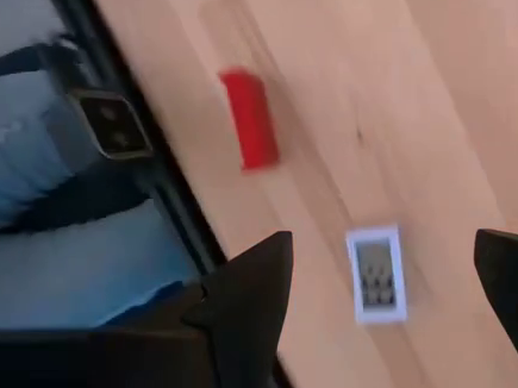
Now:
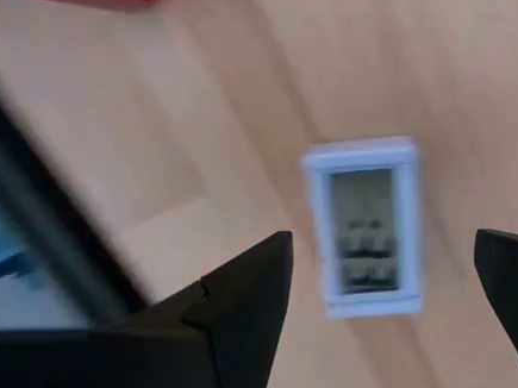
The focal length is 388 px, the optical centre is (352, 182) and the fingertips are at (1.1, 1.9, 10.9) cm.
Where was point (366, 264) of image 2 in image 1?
[376, 292]
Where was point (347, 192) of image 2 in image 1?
[366, 253]
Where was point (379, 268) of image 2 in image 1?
[383, 294]
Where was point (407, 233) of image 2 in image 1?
[397, 274]
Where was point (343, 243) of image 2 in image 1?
[364, 281]
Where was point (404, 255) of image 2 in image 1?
[396, 285]
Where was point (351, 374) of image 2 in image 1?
[371, 366]
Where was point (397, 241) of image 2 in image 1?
[392, 277]
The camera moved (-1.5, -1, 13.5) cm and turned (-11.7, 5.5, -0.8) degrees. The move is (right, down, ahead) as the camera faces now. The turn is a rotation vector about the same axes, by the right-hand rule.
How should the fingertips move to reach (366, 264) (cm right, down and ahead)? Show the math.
In image 1: (376, 292)
Lens distortion: small
Corrected for the turn = (376, 292) rotated by (11.7, -5.5, 0.8) degrees = (337, 210)
Parallax in y = 210 - 264 = -54 px
Pixels from centre = 210 - 182 = 28 px
Depth = (focal length × move down - pixels from centre × move ahead) / parallax = (388 × (-1) - 28 × 13.5) / (-54) = (-388 - 378) / (-54) = -766 / (-54) = 14.2 cm
Right of the camera = (x - centre x) × depth / focal length = (366 - 352) × 14.2 / 388 = 0.5 cm
Down from the camera = (y - centre y) × depth / focal length = (264 - 182) × 14.2 / 388 = 3.0 cm
Offset = (right, down, depth) - fingertips = (0.5, 3.0, 14.2) - (1.1, 1.9, 10.9) = (-0.6, 1.1, 3.3) cm
Would the fingertips close on that exact spot? no
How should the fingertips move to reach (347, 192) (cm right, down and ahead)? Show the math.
In image 1: (366, 253)
Lens distortion: small
Corrected for the turn = (366, 253) rotated by (11.7, -5.5, 0.8) degrees = (328, 173)
Parallax in x = 328 - 347 = -19 px
Pixels from centre = 328 - 352 = -24 px
Depth = (focal length × move right - pixels from centre × move ahead) / parallax = (388 × (-1.5) - (-24) × 13.5) / (-19) = (-582 - (-324)) / (-19) = -258 / (-19) = 13.6 cm
Right of the camera = (x - centre x) × depth / focal length = (347 - 352) × 13.6 / 388 = -0.2 cm
Down from the camera = (y - centre y) × depth / focal length = (192 - 182) × 13.6 / 388 = 0.4 cm
Offset = (right, down, depth) - fingertips = (-0.2, 0.4, 13.6) - (1.1, 1.9, 10.9) = (-1.3, -1.5, 2.7) cm
Would the fingertips close on that exact spot? no
